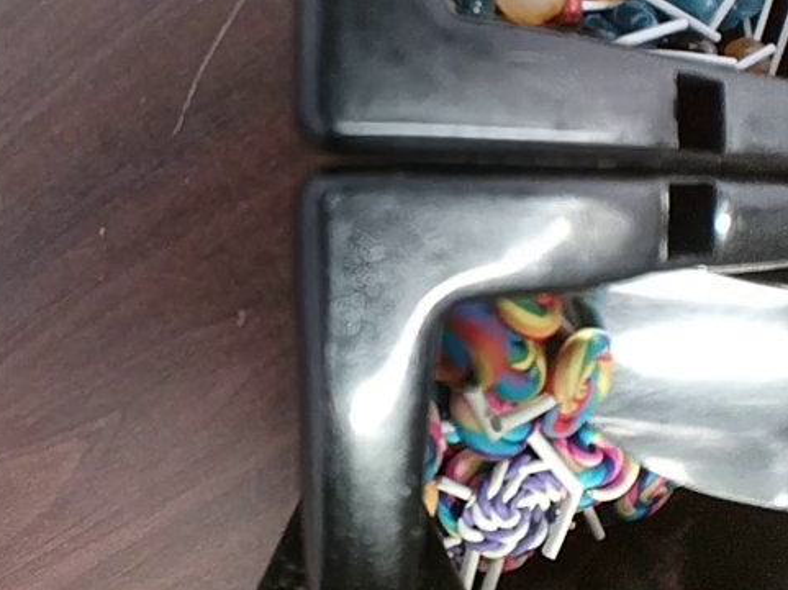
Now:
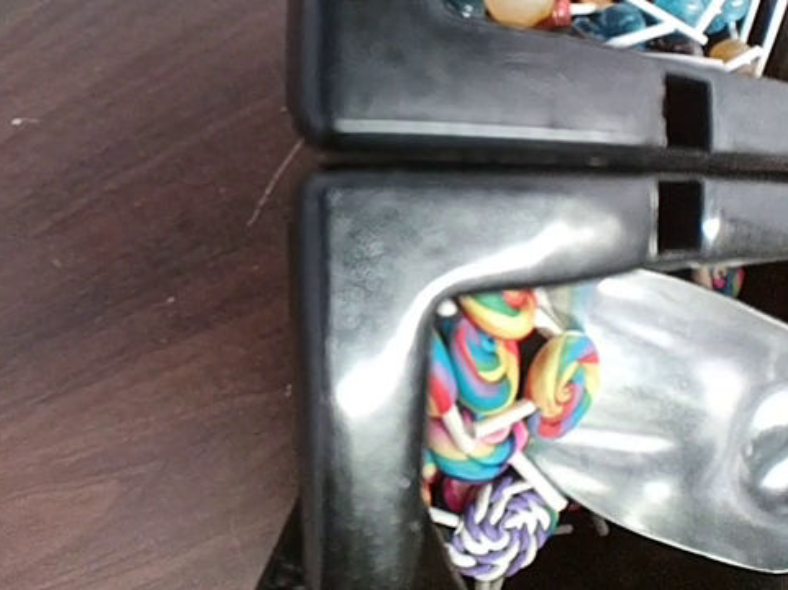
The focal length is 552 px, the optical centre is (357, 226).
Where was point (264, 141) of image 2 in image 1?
[182, 38]
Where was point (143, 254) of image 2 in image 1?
[68, 185]
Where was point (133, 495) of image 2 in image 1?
[97, 452]
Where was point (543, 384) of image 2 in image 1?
moved
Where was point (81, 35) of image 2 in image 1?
out of view
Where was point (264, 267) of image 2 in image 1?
[196, 179]
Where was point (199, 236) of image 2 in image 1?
[123, 155]
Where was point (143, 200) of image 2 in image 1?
[62, 126]
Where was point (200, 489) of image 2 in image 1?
[163, 439]
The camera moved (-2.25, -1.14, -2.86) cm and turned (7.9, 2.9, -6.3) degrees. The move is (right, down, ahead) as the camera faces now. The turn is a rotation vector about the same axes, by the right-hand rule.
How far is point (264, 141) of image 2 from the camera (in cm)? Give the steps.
In image 1: (182, 38)
Lens distortion: too large to triangulate
Estimated depth ≈ 18.3 cm
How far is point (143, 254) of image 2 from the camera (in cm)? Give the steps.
In image 1: (68, 185)
Lens distortion: too large to triangulate
Estimated depth ≈ 17.8 cm
